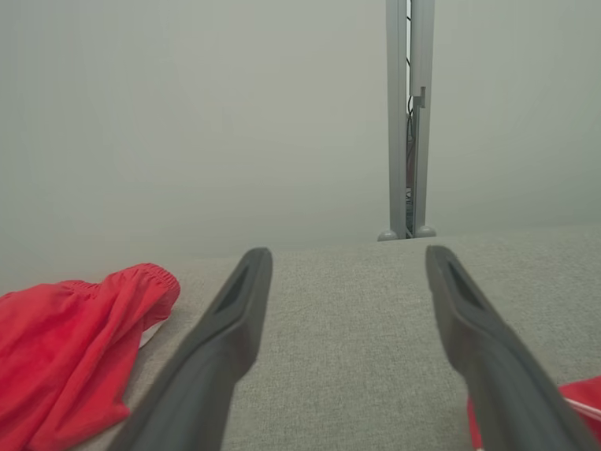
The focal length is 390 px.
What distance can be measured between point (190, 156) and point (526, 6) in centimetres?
59.2

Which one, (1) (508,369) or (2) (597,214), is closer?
(1) (508,369)

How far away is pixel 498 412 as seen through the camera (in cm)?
5.9

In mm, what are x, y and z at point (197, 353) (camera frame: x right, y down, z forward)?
(-19, 24, 74)

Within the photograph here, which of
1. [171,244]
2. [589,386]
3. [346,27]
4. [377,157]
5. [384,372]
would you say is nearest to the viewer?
[589,386]

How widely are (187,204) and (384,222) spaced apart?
360 millimetres

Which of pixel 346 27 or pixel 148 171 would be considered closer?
pixel 346 27

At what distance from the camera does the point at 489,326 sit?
7.2 cm

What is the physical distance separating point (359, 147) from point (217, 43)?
27.2 cm

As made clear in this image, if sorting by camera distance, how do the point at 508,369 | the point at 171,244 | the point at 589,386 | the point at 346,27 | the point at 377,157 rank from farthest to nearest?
the point at 171,244, the point at 377,157, the point at 346,27, the point at 589,386, the point at 508,369

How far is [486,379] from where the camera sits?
65 millimetres

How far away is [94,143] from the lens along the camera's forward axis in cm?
69.5

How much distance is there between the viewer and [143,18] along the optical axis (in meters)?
0.606

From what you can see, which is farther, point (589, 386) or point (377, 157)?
point (377, 157)

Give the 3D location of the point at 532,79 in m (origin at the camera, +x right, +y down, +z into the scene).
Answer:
(0.381, -0.243, 0.592)

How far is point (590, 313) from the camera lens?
0.265 m

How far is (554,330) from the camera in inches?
10.08

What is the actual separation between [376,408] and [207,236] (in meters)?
0.577

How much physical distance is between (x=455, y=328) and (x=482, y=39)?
0.643 metres

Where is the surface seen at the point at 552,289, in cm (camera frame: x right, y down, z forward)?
(21.2, 5.5, 29.9)

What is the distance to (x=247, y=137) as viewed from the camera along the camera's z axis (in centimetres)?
66.9

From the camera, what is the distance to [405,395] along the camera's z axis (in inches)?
9.06

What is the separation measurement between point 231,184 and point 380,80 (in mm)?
310
